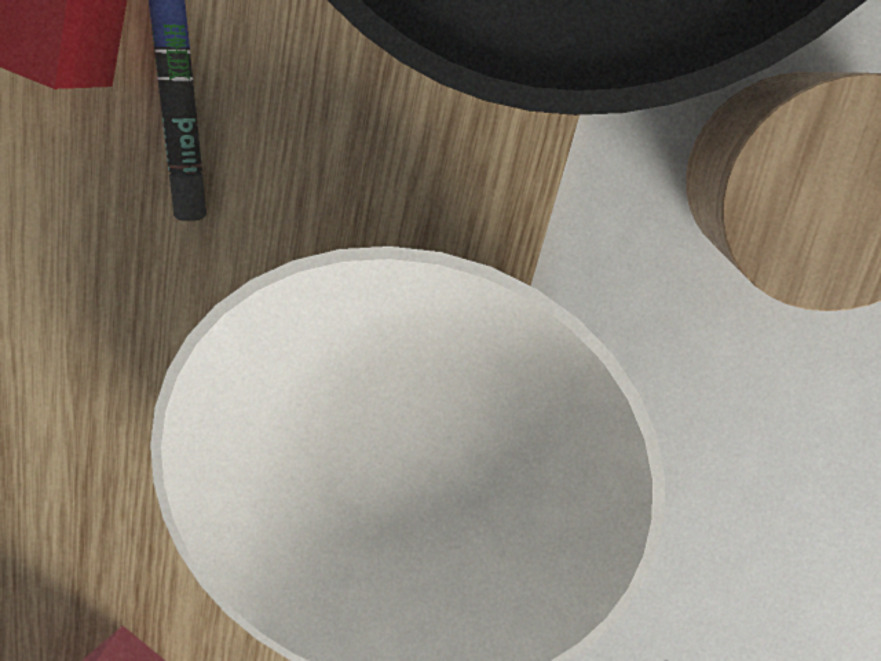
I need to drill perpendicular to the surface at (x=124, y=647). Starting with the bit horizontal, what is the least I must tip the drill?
Roughly 0 degrees.
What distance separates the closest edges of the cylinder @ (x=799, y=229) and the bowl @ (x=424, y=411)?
Roughly 3.3 cm.
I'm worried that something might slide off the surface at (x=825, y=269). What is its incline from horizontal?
Roughly 0 degrees.
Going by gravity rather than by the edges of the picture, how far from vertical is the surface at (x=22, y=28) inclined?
Roughly 90 degrees.
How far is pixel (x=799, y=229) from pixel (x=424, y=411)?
Roughly 11.4 cm.
